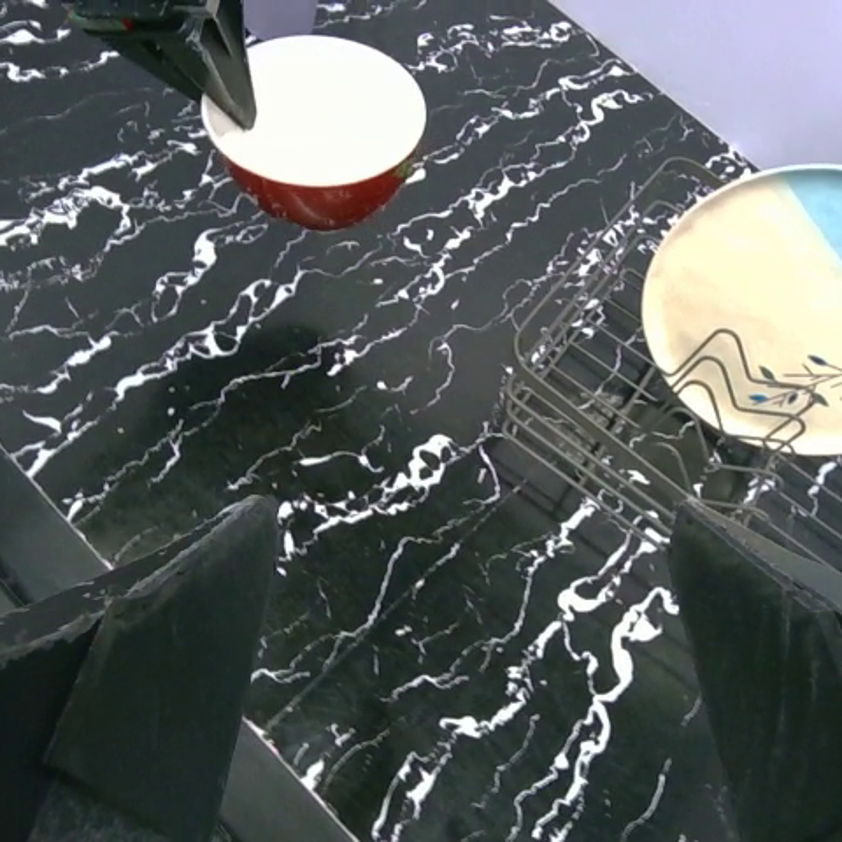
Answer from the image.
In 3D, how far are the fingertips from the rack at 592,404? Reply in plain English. Roughly 15 inches.
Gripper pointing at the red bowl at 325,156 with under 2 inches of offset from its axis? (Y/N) N
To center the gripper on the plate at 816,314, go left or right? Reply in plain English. Right, no doubt.
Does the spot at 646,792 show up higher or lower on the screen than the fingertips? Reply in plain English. The spot at 646,792 is lower in the image.
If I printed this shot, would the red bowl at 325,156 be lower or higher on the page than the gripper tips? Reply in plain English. The red bowl at 325,156 is higher in the shot.
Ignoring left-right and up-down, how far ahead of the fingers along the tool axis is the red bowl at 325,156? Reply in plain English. 11 inches in the pointing direction.
